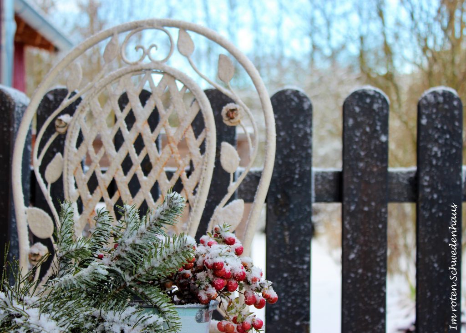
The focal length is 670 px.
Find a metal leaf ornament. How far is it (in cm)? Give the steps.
Location: (230, 214)
Opposite edges: (212, 224), (244, 203)
Span in the image = sqrt((244 - 212)**2 + (224 - 203)**2) = 38 px
Real span ~ 5.2 cm
Distance from the camera = focal length * real span / span in the image = 670 * 5.2 / 38 = 91.7 cm
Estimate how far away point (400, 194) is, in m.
1.046
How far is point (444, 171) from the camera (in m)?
1.041
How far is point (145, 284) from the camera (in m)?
0.672
